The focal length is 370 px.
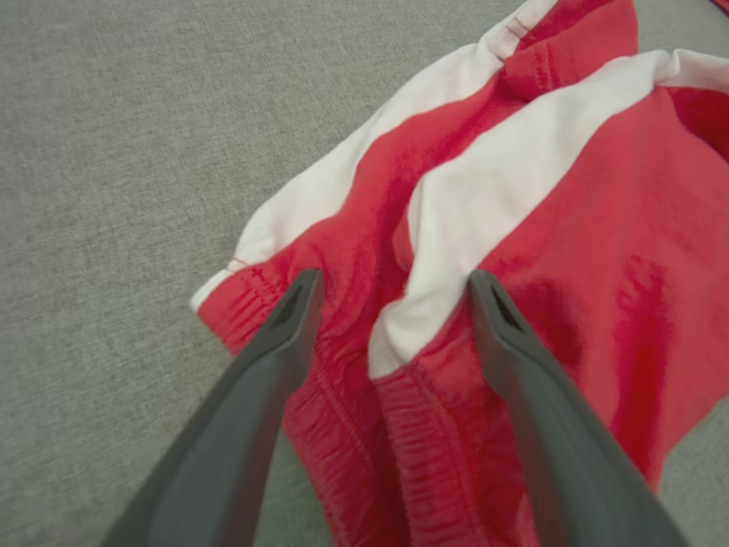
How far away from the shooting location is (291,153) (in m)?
0.14

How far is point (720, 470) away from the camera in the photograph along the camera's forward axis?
135 mm

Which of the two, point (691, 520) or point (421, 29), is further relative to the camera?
point (421, 29)

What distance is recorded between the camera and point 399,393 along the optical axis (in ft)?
0.34

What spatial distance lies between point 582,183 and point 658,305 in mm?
51

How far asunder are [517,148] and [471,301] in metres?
0.05

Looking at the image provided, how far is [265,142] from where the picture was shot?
144 millimetres

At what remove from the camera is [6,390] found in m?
0.10

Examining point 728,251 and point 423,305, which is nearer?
point 423,305

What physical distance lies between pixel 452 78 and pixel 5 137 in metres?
0.17

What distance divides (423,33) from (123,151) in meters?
0.15

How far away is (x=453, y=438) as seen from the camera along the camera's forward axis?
101 mm

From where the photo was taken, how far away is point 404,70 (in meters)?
0.17

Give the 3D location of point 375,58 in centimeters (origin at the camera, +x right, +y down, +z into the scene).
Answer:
(0.5, -10.2, 17.1)

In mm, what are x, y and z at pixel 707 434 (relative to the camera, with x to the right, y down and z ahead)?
(137, 65, 137)

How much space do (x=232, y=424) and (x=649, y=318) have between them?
0.431ft

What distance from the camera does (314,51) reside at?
166 mm

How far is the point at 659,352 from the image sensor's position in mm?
115

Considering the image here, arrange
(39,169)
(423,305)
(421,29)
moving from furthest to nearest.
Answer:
1. (421,29)
2. (39,169)
3. (423,305)

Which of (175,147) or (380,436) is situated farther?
(175,147)

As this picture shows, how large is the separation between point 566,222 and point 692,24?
0.28 meters

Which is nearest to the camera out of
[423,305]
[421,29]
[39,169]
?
[423,305]

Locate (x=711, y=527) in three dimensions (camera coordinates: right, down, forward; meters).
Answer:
(0.132, 0.097, 0.129)
